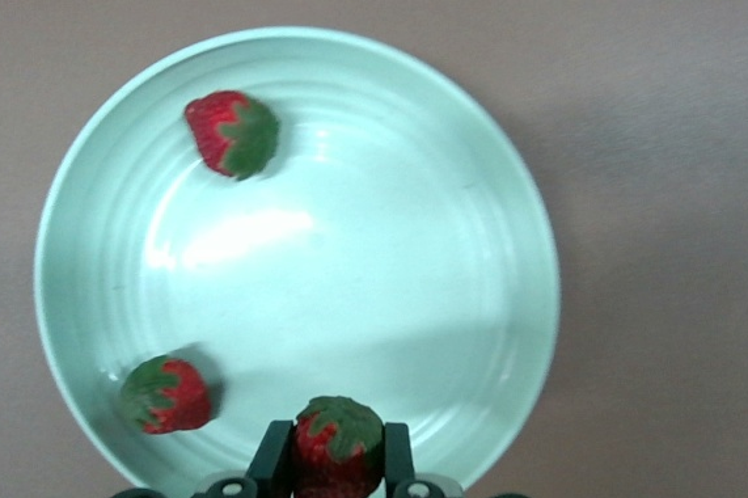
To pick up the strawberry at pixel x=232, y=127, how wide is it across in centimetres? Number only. 3.0
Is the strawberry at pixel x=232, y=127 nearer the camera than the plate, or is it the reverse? strawberry
